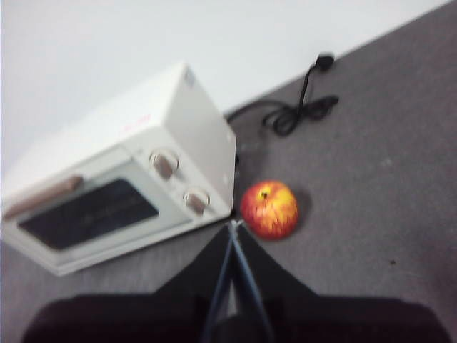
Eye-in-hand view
(1) Are my finger tips less than 15 centimeters off from the apple? True or false?
Solution: False
